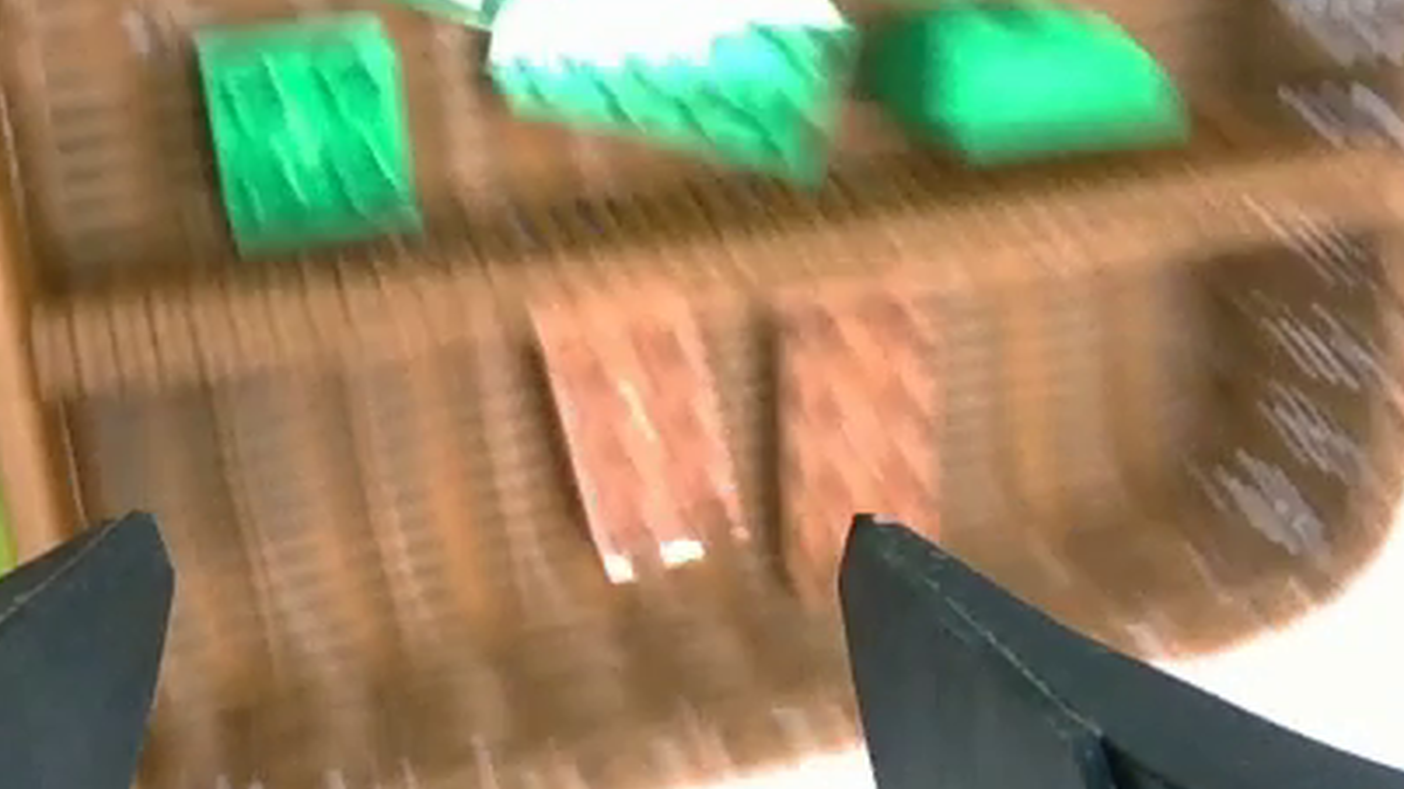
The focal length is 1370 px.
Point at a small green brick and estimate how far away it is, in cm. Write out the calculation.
Location: (305, 96)
Endpoints: (213, 145), (403, 119)
Span in pixels = sqrt((403 - 213)^2 + (145 - 119)^2) = 192 px
Real span ≈ 3.4 cm
Depth = focal length * real span / span in pixels = 1370 * 3.4 / 192 = 24.3 cm
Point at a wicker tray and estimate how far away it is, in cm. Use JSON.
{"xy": [1133, 375], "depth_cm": 33.1}
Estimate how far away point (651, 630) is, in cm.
28.5
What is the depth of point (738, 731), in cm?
26.2
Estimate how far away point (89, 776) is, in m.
0.125
